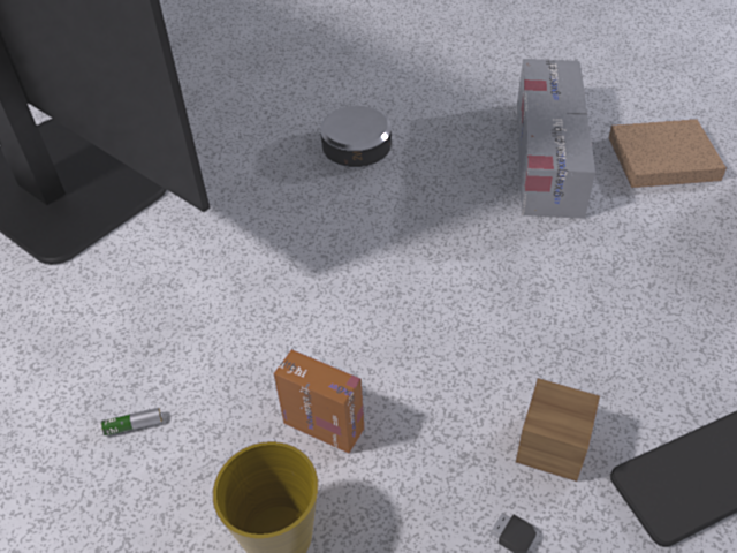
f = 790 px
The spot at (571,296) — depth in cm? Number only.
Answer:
80.7
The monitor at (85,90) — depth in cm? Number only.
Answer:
72.2
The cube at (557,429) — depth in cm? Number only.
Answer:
64.2
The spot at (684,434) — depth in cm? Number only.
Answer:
68.7
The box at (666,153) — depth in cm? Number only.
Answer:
92.2
